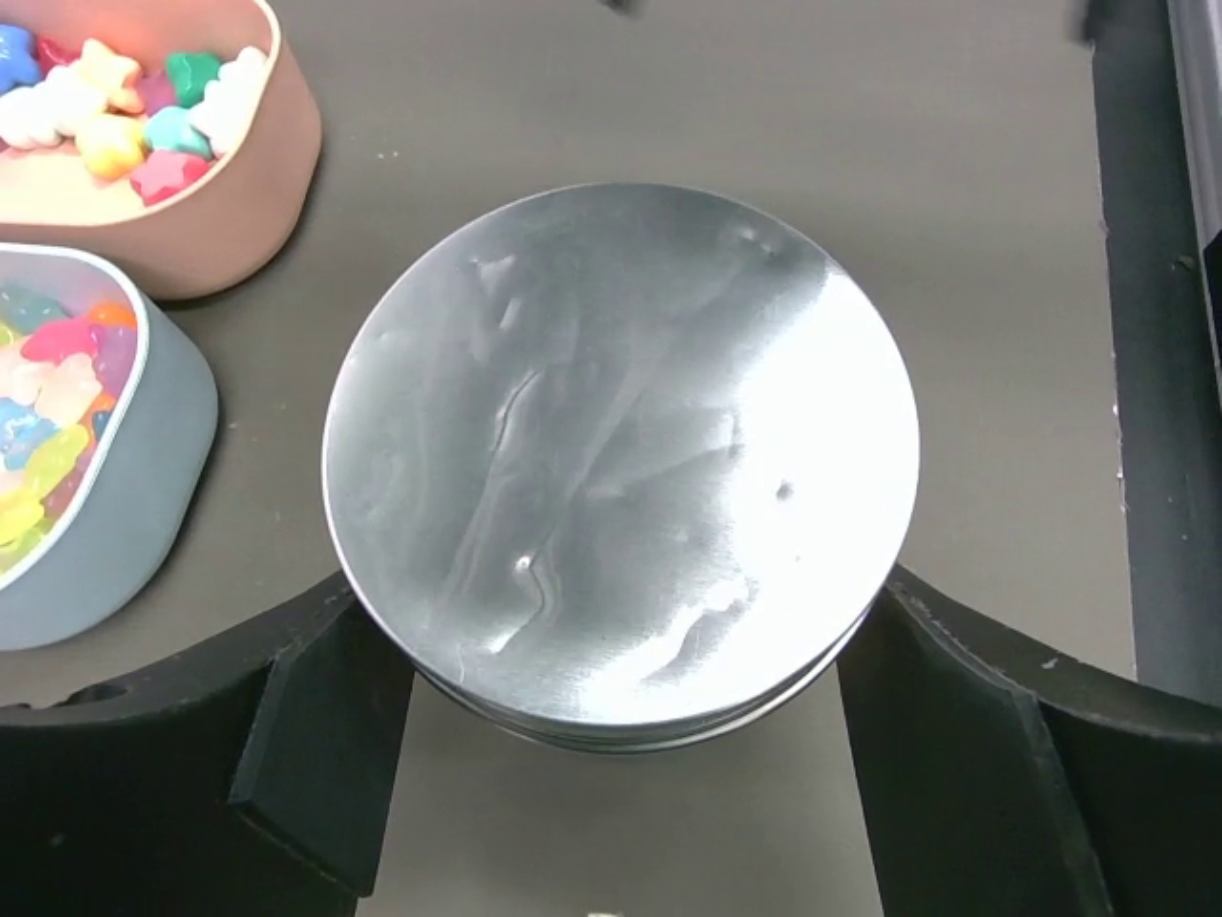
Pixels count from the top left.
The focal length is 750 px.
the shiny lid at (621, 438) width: 8.1 cm.
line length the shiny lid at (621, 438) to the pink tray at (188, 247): 18.3 cm.
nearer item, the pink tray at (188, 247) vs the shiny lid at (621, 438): The shiny lid.
